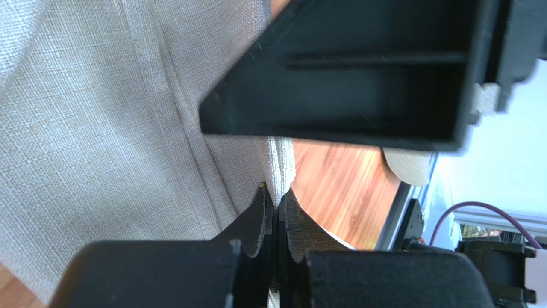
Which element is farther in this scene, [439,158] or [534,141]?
[439,158]

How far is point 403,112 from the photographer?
0.084 m

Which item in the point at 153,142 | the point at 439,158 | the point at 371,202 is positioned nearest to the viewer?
the point at 153,142

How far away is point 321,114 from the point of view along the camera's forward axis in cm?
8.8

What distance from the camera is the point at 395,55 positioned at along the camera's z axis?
0.074m

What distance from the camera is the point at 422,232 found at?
46.1 centimetres

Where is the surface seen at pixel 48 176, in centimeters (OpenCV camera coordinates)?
(-9.4, 0.8, 11.2)

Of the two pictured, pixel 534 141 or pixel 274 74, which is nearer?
pixel 274 74

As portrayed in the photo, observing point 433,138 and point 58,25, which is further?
point 58,25

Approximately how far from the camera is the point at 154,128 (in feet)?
0.479

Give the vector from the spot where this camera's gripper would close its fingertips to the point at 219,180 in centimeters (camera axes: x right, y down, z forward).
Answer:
(-3.5, -0.5, 2.1)

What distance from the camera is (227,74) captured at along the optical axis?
8.8 cm

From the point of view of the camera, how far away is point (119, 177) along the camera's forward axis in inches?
5.26

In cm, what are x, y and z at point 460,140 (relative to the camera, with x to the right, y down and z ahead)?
(4.7, -0.4, 7.0)

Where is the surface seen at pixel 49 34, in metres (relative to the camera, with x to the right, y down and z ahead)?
(-0.093, -0.050, 0.112)

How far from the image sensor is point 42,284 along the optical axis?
0.110m

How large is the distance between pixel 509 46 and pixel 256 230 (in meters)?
0.091

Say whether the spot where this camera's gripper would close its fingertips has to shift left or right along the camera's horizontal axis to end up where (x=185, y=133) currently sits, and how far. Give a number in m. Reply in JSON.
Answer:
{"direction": "left", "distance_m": 0.051}

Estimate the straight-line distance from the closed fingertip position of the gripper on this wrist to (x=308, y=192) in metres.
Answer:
0.100

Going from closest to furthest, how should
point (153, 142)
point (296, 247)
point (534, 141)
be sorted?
point (296, 247)
point (153, 142)
point (534, 141)

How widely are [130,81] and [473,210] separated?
73.2cm

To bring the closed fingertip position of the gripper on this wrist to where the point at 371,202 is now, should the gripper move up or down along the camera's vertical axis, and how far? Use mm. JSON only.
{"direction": "down", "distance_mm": 38}

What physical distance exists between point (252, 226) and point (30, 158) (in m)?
0.094

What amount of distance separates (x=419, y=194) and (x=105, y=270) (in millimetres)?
518

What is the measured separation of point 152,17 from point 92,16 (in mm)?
28

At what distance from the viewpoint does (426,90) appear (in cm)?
8.1
